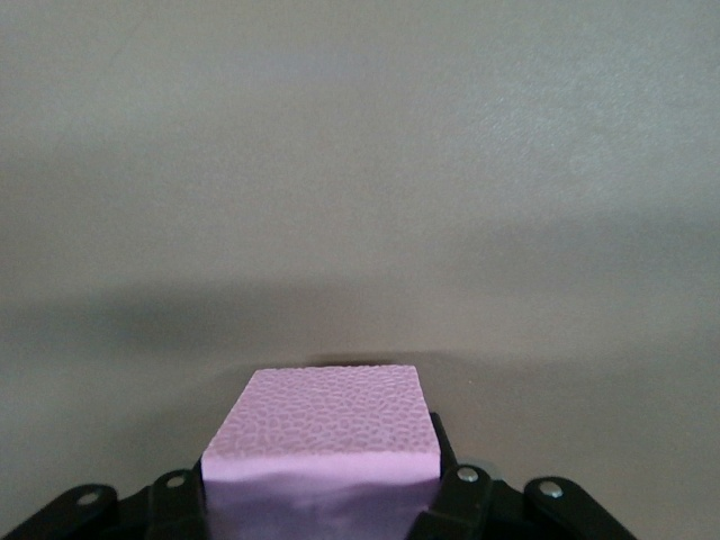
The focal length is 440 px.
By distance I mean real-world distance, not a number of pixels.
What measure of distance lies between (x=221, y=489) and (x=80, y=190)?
14.9cm

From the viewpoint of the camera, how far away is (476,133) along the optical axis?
0.575ft

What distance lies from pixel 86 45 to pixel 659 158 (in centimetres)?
23.9

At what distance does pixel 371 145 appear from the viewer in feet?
0.584

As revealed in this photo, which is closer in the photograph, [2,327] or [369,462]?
[369,462]

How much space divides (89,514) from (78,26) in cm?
18.6

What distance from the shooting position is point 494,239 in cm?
18.0

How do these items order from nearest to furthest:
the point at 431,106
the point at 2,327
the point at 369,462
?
1. the point at 369,462
2. the point at 431,106
3. the point at 2,327

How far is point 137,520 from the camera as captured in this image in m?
0.103

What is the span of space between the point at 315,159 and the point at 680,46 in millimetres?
148

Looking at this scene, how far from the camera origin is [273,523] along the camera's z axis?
107mm

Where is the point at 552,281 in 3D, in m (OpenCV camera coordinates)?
(0.079, 0.004, 0.181)

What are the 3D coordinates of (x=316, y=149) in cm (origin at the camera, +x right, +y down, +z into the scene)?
(-1.9, -5.1, 17.9)

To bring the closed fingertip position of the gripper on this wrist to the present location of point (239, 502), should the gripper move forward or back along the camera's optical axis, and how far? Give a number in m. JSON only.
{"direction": "back", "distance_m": 0.057}

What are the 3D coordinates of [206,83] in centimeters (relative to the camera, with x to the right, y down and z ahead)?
(-6.5, -7.8, 17.9)

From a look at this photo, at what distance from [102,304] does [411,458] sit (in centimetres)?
15.7

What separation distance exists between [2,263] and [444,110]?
205mm

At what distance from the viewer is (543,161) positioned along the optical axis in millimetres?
175

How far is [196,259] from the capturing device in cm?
18.8

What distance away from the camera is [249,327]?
19.0 centimetres

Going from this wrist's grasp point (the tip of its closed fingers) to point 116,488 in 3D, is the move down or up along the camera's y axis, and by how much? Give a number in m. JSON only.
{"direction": "down", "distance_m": 0.042}

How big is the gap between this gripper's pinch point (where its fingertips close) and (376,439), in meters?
0.056

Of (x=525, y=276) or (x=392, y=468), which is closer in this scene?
(x=392, y=468)

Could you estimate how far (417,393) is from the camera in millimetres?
141

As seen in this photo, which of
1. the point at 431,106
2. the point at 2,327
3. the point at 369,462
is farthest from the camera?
the point at 2,327

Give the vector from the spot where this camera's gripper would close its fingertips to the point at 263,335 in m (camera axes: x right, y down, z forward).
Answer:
(-0.032, -0.032, 0.026)
